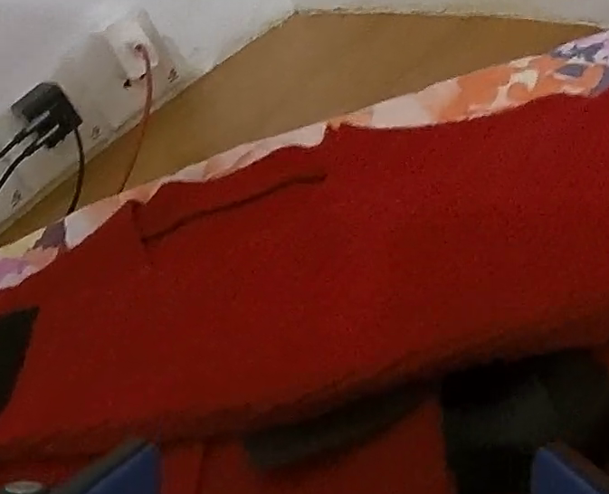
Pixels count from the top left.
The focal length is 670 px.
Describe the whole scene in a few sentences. A red garment with dark patches is spread over a colourful patterned cloth. Behind it are a brown, wood-coloured surface and a pale wall, with cables plugged in at the upper left. Blurry blue shapes show at the bottom edge.
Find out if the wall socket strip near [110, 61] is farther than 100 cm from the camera no
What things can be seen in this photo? A red garment with dark patches, a patterned cloth, a brown surface, a pale wall, and plugs with cables.
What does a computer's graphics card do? It produces the images shown on the screen.
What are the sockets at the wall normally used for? Powering electrical devices
